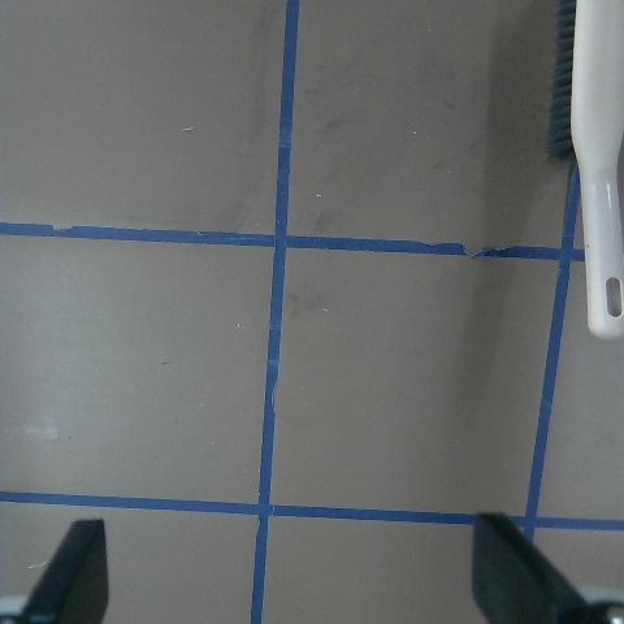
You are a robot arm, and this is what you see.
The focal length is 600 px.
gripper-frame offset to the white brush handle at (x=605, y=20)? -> right: 23.9cm, up: 23.5cm and forward: 28.7cm
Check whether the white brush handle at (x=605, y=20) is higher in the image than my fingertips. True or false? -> true
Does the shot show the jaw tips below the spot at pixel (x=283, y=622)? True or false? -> false
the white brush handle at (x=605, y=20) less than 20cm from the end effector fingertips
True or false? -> false
